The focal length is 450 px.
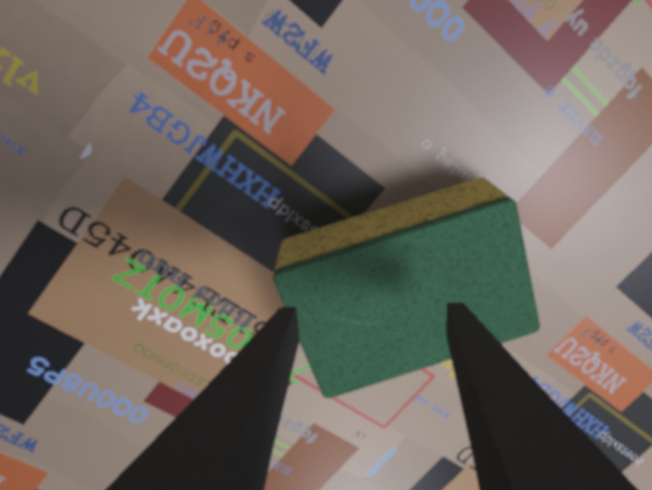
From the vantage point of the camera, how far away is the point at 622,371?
0.273 meters

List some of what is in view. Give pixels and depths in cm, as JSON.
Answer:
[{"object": "sponge", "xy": [405, 283], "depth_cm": 20.2}]

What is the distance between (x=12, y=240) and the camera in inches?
9.45

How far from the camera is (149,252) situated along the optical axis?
0.794ft

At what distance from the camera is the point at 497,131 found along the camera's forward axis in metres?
0.214

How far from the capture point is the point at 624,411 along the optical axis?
28.5 centimetres

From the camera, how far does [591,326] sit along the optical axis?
0.259 metres
